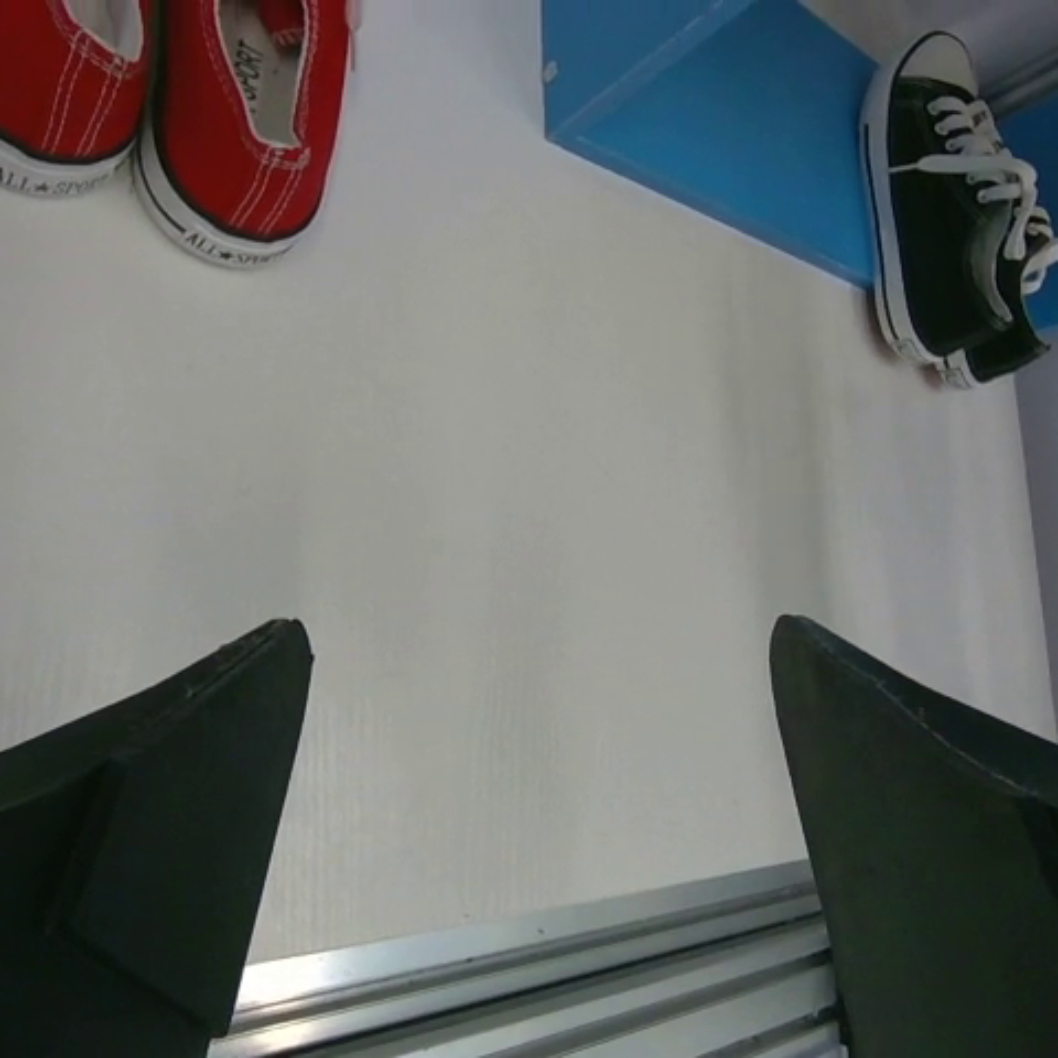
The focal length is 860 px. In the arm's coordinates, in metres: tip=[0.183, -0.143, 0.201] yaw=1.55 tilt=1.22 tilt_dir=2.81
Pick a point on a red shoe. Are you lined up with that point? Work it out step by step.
Red shoe: at (31, 87)
Where the gripper would land if it went straight down: (192, 688)
Error right in the image ≈ -0.077 m
Error up in the image ≈ 0.166 m
Image right, in the arm's axes = (cos(yaw), sin(yaw)) = (cos(1.55), sin(1.55)) = (0.021, 1.000)
Image up, in the arm's axes = (-sin(yaw), cos(yaw)) = (-1.000, 0.021)
Move = error right × image right + error up × image up = -0.077 × (0.021, 1.000) + 0.166 × (-1.000, 0.021) = (-0.168, -0.074) m
New position = tip + move = (0.183, -0.143) + (-0.168, -0.074) = (0.015, -0.217) m
Length of the move = √((-0.168)² + (-0.074)²) = 0.184 m
Lined up (within 0.02 m)? 0.184 ≥ 0.02, so no
